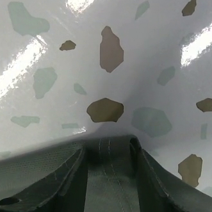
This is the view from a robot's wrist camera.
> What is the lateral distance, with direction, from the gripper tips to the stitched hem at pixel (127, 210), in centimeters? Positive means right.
+1.1
